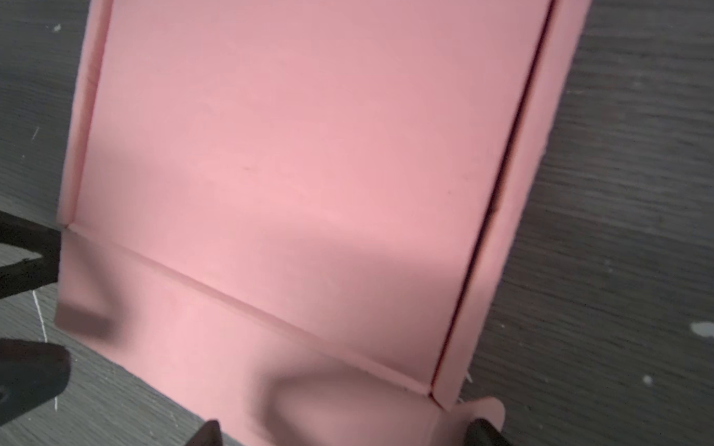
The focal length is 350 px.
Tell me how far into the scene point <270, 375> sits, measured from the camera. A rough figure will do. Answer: Approx. 10 centimeters.
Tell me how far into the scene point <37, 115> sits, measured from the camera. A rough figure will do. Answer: Approx. 20 centimeters.
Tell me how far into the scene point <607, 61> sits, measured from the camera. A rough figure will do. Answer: Approx. 11 centimeters.
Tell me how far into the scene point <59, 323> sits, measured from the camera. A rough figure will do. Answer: Approx. 13 centimeters.
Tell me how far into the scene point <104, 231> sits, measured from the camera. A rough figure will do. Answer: Approx. 12 centimeters.
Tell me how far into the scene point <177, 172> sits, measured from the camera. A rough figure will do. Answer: Approx. 11 centimeters.
